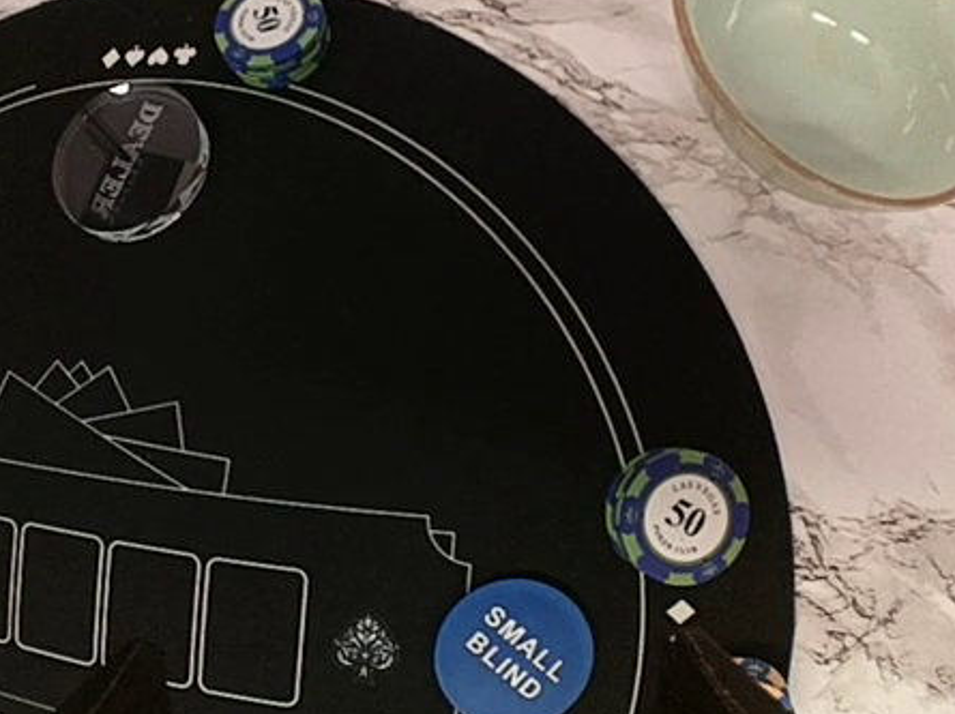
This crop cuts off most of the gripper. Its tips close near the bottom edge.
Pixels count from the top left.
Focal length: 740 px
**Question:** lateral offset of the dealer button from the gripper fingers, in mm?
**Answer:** left 99 millimetres

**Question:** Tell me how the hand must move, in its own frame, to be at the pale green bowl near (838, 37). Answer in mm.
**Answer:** right 152 millimetres, then up 77 millimetres, then forward 177 millimetres

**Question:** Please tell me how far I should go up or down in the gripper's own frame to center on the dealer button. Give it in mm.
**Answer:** up 25 millimetres

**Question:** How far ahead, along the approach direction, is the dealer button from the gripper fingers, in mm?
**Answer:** 187 millimetres

